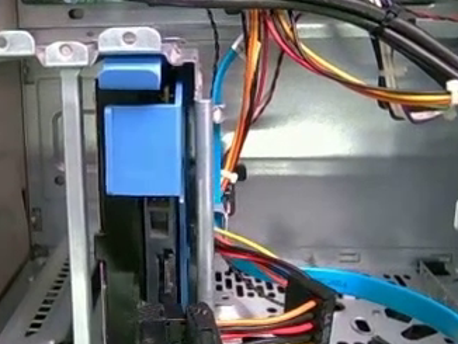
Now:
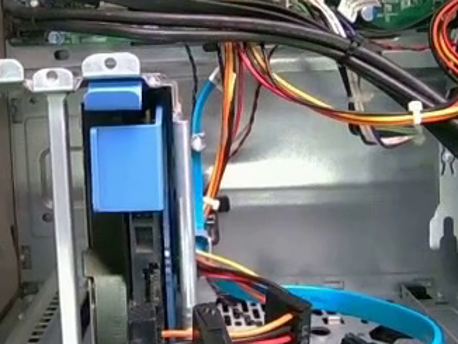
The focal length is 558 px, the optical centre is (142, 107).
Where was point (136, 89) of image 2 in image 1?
[156, 67]
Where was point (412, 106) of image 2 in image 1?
[450, 85]
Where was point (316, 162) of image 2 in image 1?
[339, 132]
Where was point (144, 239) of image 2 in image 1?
[159, 224]
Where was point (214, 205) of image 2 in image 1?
[232, 179]
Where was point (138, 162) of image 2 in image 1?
[156, 144]
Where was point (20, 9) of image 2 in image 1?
out of view
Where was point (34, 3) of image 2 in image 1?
out of view
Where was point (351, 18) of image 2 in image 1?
out of view
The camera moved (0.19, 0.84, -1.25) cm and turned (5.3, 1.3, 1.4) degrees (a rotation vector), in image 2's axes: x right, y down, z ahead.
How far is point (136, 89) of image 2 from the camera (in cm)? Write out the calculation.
In image 1: (156, 67)
Lens distortion: small
Without the rotation = (156, 67) rotated by (-5.3, -1.3, -1.4) degrees = (143, 119)
Shift in y = 119 - 89 = 30 px
Pixels from centre = 119 - 107 = 12 px
Depth = (focal length * move down - pixels from centre * move ahead) / shift = (558 * 0.84 - 12 * (-1.25)) / 30 = (468.72 - (-15)) / 30 = 483.72 / 30 = 16.1 cm
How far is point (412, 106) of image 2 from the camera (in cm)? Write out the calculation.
In image 1: (450, 85)
Lens distortion: small
Without the rotation = (450, 85) rotated by (-5.3, -1.3, -1.4) degrees = (434, 129)
Shift in y = 129 - 106 = 23 px
Pixels from centre = 129 - 107 = 22 px
Depth = (focal length * move down - pixels from centre * move ahead) / shift = (558 * 0.84 - 22 * (-1.25)) / 23 = (468.72 - (-27.5)) / 23 = 496.22 / 23 = 21.6 cm
